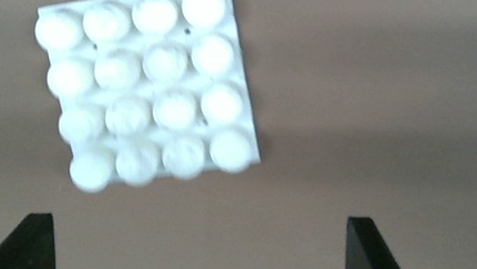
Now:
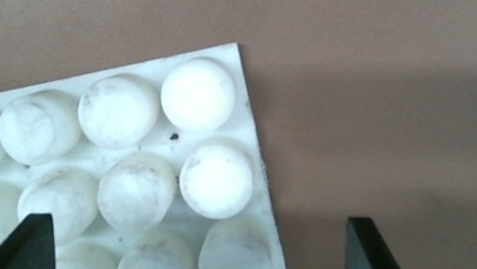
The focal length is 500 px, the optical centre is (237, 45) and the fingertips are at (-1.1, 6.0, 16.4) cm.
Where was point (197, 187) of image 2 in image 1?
[201, 57]
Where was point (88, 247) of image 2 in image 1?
[135, 96]
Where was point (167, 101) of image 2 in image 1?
[185, 9]
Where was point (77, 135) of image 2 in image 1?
[129, 29]
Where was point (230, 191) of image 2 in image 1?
[221, 60]
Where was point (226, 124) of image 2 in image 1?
[220, 24]
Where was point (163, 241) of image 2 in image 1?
[180, 91]
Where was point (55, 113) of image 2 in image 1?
[119, 15]
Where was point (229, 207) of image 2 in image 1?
[219, 70]
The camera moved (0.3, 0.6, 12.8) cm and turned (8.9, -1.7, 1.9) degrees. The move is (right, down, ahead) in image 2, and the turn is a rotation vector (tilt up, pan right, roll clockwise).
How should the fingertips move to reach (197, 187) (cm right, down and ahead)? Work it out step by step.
Match in image 1: (201, 57)
Lens distortion: small
Without the rotation = (201, 57) rotated by (-8.9, 1.7, -1.9) degrees = (217, 137)
Parallax in y = 137 - 187 = -50 px
Pixels from centre = 137 - 45 = 92 px
Depth = (focal length * move down - pixels from centre * move ahead) / parallax = (500 * 0.6 - 92 * 12.8) / (-50) = (300 - 1177.6) / (-50) = -877.6 / (-50) = 17.6 cm
Right of the camera = (x - centre x) * depth / focal length = (197 - 237) * 17.6 / 500 = -1.4 cm
Down from the camera = (y - centre y) * depth / focal length = (187 - 45) * 17.6 / 500 = 5.0 cm
From the fingertips = (right, down, depth) - fingertips = (-1.4, 5.0, 17.6) - (-1.1, 6.0, 16.4) = (-0.3, -1.0, 1.2) cm
Would closing now pinch that exact spot? maybe
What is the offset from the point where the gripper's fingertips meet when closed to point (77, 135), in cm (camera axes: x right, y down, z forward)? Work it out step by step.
Match in image 1: (129, 29)
Lens distortion: small
Without the rotation = (129, 29) rotated by (-8.9, 1.7, -1.9) degrees = (145, 110)
Parallax in x = 145 - 77 = 68 px
Pixels from centre = 145 - 237 = -92 px
Depth = (focal length * move right - pixels from centre * move ahead) / parallax = (500 * 0.3 - (-92) * 12.8) / 68 = (150 - (-1177.6)) / 68 = 1327.6 / 68 = 19.5 cm
Right of the camera = (x - centre x) * depth / focal length = (77 - 237) * 19.5 / 500 = -6.2 cm
Down from the camera = (y - centre y) * depth / focal length = (135 - 45) * 19.5 / 500 = 3.5 cm
From the fingertips = (right, down, depth) - fingertips = (-6.2, 3.5, 19.5) - (-1.1, 6.0, 16.4) = (-5.1, -2.5, 3.1) cm
Would closing now pinch that exact spot? no
